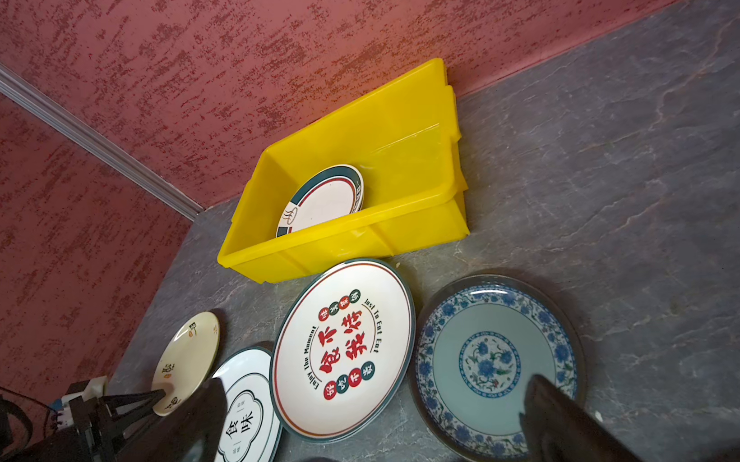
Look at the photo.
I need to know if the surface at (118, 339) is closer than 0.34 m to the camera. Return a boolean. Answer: False
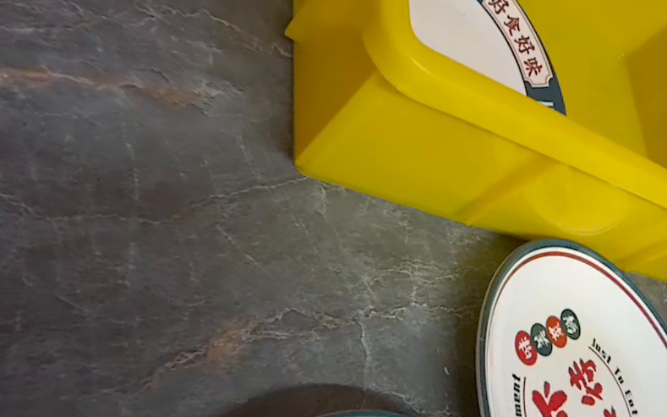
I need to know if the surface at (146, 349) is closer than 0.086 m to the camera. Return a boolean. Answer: False
